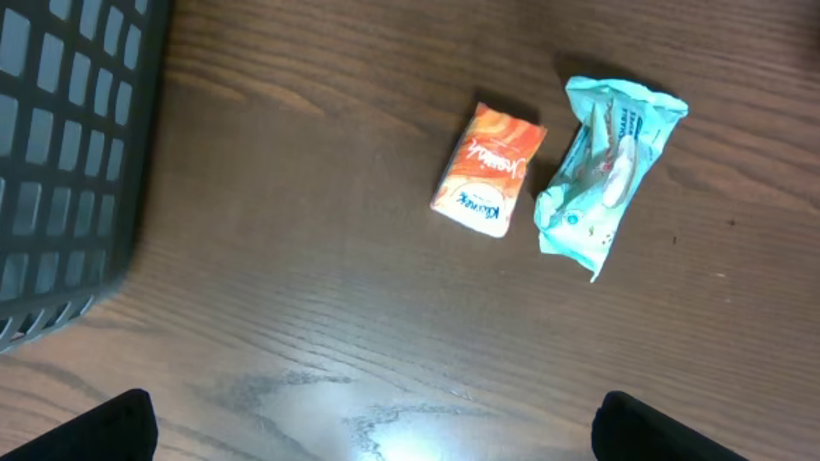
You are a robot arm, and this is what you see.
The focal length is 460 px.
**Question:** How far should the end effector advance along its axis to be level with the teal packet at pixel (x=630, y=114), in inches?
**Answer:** around 8.2 inches

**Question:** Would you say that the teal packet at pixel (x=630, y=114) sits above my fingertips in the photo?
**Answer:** yes

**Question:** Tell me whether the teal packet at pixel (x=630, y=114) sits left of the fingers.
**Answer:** no

